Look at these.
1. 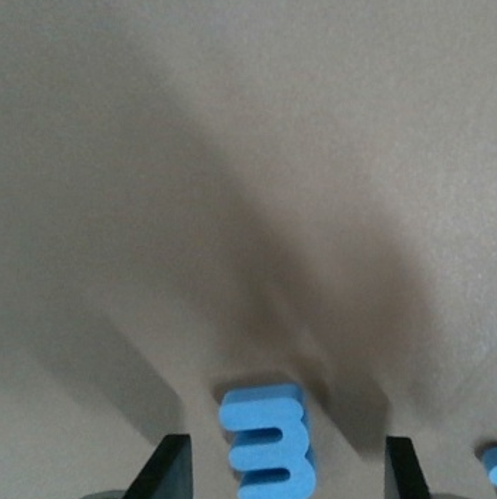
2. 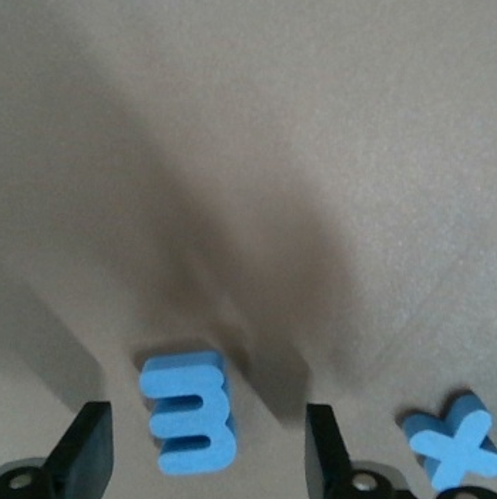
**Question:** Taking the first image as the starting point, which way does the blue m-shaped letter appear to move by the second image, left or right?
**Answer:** left

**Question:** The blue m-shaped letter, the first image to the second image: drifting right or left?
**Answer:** left

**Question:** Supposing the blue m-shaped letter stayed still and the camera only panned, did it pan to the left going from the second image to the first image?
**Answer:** yes

